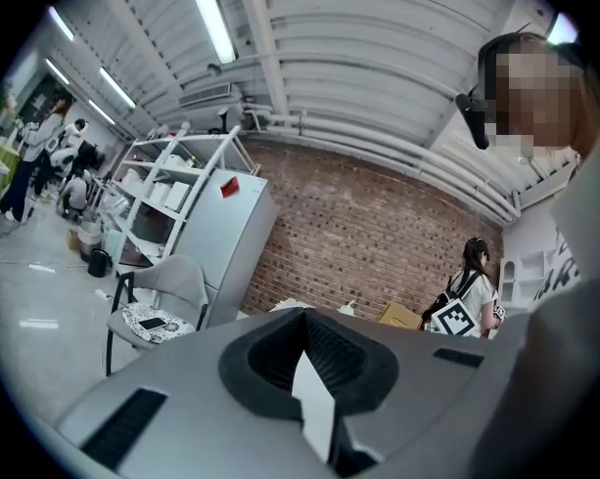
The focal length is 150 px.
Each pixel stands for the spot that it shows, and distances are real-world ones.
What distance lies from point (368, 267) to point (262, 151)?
6.843 feet

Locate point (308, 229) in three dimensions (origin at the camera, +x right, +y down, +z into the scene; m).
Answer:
(0.096, -0.112, 1.599)

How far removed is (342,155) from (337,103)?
69.4 centimetres

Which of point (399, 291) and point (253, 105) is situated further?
point (253, 105)

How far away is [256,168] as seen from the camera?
5.718 feet

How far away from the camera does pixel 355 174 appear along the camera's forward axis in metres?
1.692

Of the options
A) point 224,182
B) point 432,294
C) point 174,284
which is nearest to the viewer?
point 174,284

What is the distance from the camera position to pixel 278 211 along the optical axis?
158.0 centimetres

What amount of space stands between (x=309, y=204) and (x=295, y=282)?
2.859 feet

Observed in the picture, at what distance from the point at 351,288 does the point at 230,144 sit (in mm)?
1906

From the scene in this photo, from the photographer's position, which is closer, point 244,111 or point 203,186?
point 203,186

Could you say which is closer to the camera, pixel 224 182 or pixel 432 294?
pixel 224 182

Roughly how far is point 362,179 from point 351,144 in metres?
0.447

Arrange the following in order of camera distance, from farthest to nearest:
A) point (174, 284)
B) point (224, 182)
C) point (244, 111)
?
point (244, 111) → point (224, 182) → point (174, 284)

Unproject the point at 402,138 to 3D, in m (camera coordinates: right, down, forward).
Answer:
(1.364, -1.343, 1.484)

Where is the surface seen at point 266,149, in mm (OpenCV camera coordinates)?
(-491, -1328, 1935)

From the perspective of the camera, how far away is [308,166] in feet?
5.842

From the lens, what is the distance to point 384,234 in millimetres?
1497

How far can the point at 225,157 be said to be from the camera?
4.941 ft

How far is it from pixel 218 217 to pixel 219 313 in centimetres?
75.1

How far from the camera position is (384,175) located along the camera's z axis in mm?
1654

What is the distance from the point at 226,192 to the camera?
1.051 m

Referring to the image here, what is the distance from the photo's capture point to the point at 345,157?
5.789ft
